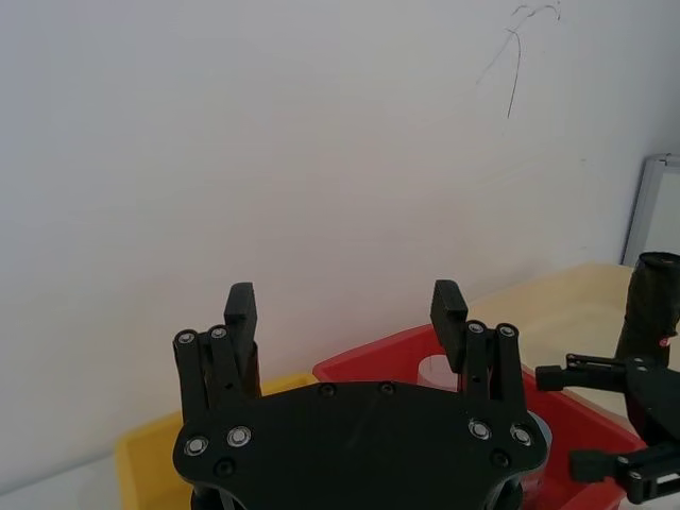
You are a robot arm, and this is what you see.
the point at (199, 149) z distance from camera:
39 cm
the point at (560, 437) distance from viewpoint:
38 cm
the point at (321, 445)-the point at (486, 124) closer to camera:
the point at (321, 445)
the point at (45, 55)/the point at (506, 100) farther from lens:
the point at (506, 100)
the point at (547, 134) depth (from camera):
65 cm
